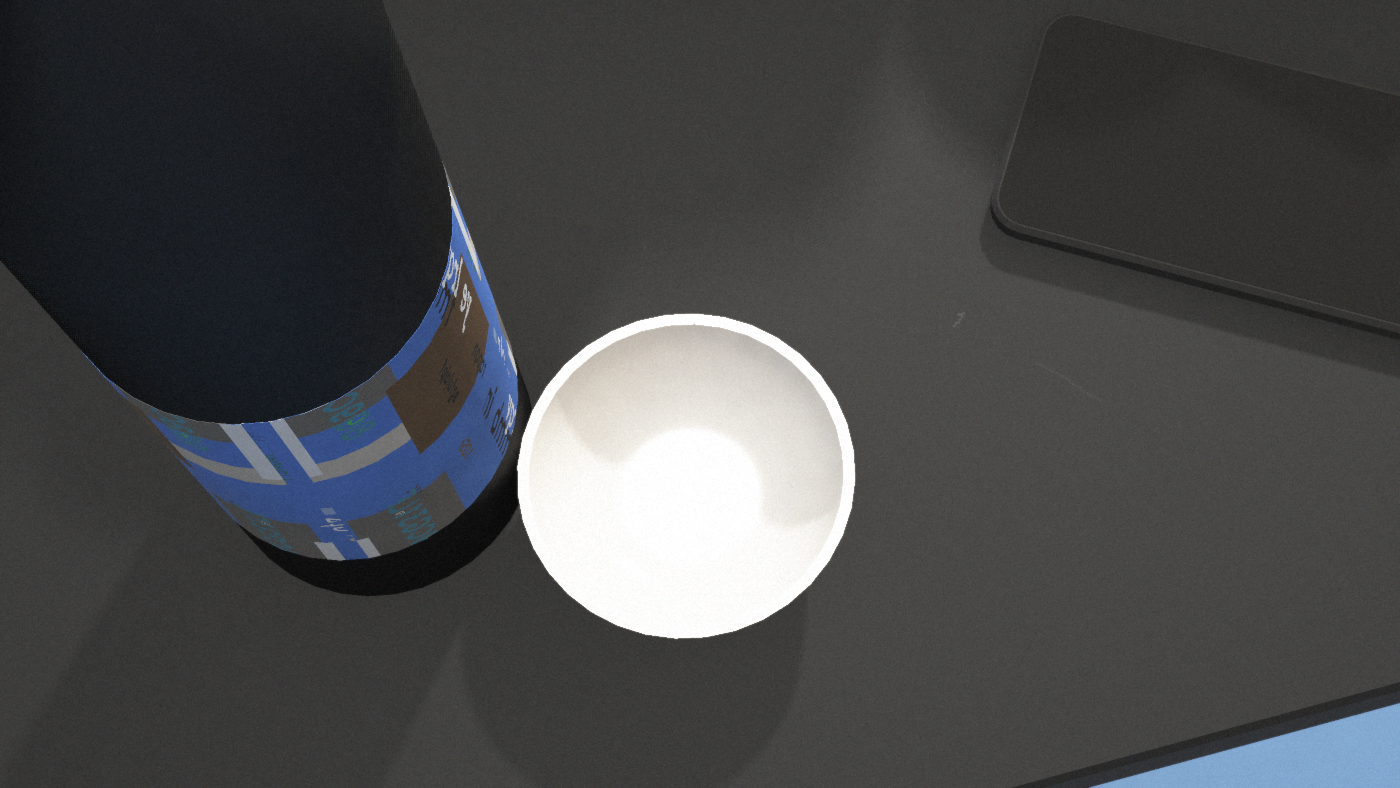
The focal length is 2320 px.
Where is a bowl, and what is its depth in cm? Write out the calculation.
Location: (686, 476)
Edges: (518, 476), (854, 476)
Size in pixels = 854 − 518 = 336 px
Real size ≈ 8.9 cm
Distance from the camera = focal length × real size / size in pixels = 2320 × 8.9 / 336 = 61.5 cm
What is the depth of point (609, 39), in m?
0.69
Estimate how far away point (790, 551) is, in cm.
62.3
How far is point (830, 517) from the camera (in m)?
0.61
